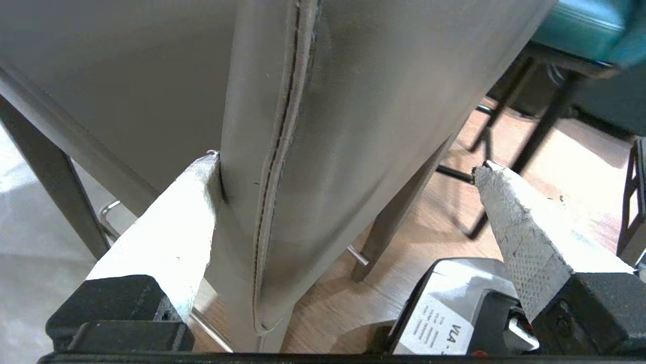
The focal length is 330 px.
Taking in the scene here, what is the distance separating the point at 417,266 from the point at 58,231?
34.57 inches

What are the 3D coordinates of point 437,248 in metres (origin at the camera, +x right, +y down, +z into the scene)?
(0.331, 0.177, 0.957)

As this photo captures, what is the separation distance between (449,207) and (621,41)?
0.633 meters

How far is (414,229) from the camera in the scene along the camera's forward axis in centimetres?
98.2

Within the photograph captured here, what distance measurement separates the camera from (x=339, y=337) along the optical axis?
0.727 m

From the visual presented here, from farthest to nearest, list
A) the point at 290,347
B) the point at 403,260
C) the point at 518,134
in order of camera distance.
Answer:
the point at 518,134, the point at 403,260, the point at 290,347

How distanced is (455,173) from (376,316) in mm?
556

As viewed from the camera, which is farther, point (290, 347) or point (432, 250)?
point (432, 250)

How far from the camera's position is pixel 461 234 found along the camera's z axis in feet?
3.325

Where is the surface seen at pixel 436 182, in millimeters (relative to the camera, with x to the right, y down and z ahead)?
(391, -17, 1137)

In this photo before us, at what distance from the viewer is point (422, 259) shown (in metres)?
0.917

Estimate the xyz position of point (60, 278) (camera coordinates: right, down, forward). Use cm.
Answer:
(-54.5, 18.9, 67.7)

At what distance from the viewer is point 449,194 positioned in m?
1.113

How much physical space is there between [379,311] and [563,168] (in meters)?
0.962

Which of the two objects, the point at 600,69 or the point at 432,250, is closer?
the point at 600,69

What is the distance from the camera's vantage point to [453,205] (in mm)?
1086

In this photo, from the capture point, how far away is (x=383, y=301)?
2.660 ft

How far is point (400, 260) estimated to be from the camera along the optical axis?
89.8 cm

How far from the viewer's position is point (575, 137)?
4.545ft

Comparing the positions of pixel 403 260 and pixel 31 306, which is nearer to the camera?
pixel 31 306

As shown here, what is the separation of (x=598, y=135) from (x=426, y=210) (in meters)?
1.025

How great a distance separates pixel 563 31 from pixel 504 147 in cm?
93.5

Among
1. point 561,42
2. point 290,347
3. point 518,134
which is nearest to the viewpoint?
point 561,42
